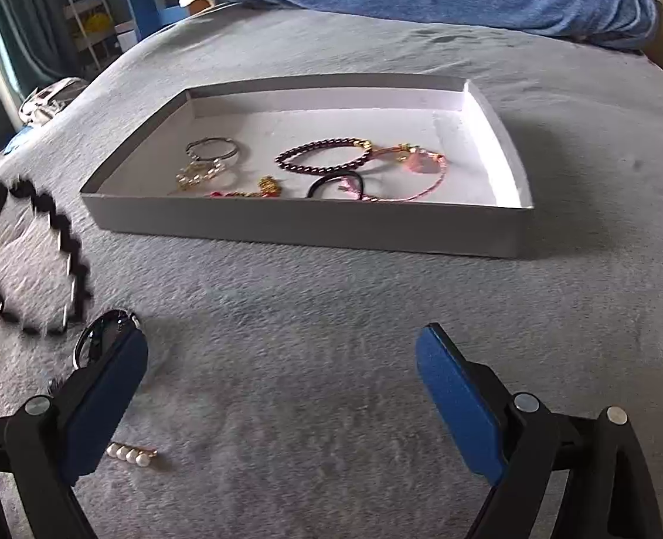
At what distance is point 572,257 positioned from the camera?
0.191 meters

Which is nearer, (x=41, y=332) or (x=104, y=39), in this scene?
(x=41, y=332)

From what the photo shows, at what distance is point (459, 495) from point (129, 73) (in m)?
0.693

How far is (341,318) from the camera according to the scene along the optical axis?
177mm

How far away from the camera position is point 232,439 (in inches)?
5.38

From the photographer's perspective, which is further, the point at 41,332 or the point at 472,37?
the point at 472,37

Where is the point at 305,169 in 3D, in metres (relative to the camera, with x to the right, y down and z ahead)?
(-0.018, -0.073, 0.255)

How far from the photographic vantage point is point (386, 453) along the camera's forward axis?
5.18 inches

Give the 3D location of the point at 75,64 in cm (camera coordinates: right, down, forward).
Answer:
(-140.4, -113.7, 139.2)

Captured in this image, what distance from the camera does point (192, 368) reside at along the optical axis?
0.160 meters

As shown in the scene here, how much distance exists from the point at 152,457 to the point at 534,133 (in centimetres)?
38.2

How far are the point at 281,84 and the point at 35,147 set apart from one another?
339mm

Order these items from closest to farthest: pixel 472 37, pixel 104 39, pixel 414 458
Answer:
pixel 414 458, pixel 472 37, pixel 104 39

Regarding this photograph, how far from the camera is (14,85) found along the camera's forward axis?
1117 mm

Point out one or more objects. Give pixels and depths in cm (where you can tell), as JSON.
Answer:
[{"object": "small dark beaded bracelet", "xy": [103, 335]}, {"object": "pearl clip", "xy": [134, 454], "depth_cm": 12.5}]

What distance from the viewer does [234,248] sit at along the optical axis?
0.696 feet

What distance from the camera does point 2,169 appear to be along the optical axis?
30.1 centimetres

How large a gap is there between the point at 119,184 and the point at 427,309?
0.242 meters
